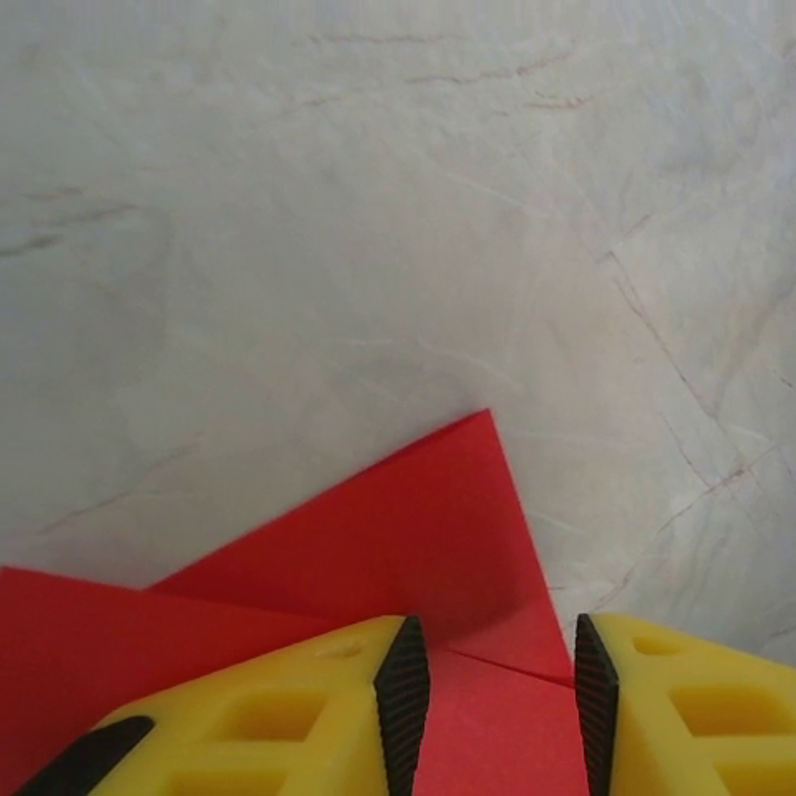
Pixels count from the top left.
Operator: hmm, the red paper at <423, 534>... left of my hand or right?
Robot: left
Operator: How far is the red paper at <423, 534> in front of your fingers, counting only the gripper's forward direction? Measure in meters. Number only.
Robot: 0.006
